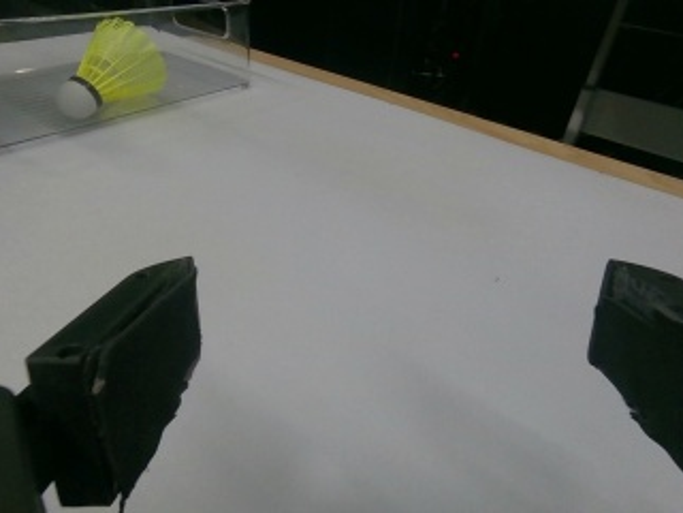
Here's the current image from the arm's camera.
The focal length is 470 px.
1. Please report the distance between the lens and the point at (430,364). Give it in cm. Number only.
19.3
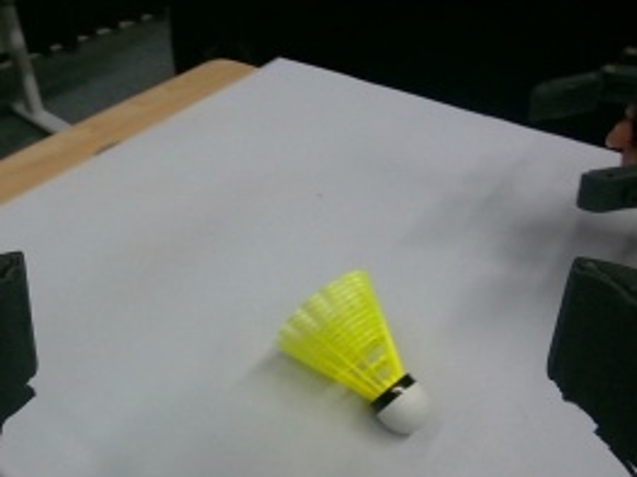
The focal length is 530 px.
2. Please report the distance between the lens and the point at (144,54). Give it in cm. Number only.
217.7
